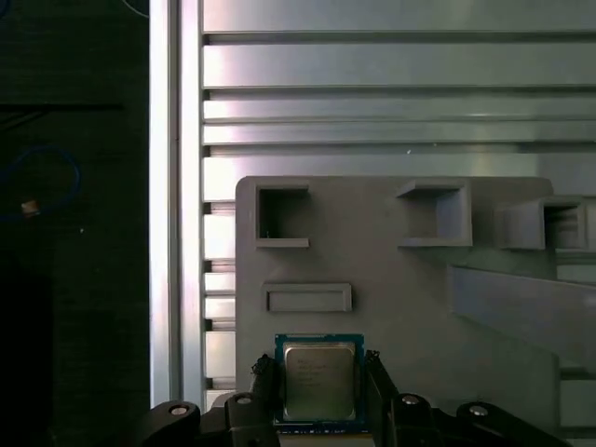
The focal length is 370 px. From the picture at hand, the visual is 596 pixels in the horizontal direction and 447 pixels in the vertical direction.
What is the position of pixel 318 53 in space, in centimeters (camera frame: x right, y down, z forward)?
(1.4, -12.3, 25.9)

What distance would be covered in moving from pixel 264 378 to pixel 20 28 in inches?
57.52

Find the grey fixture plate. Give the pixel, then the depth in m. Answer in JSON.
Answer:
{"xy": [390, 299], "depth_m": 0.245}

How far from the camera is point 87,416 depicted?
1.061 meters

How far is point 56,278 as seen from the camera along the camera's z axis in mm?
1082

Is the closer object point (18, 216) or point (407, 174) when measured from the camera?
point (407, 174)

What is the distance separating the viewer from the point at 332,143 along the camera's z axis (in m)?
0.257

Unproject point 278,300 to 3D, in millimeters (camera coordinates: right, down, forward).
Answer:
(-12, 46, 235)

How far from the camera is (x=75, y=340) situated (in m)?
1.072

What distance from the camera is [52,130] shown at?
1108mm

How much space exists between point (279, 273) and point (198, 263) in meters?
0.057

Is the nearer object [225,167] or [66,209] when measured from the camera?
[225,167]

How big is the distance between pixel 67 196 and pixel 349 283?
3.707 feet

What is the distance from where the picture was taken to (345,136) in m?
0.257

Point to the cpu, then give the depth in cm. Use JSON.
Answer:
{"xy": [318, 381], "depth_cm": 14.4}

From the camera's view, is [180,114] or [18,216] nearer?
[180,114]

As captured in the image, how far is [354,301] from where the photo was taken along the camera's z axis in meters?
0.245

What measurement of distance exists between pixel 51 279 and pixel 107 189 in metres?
0.313

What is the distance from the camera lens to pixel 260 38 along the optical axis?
260 mm
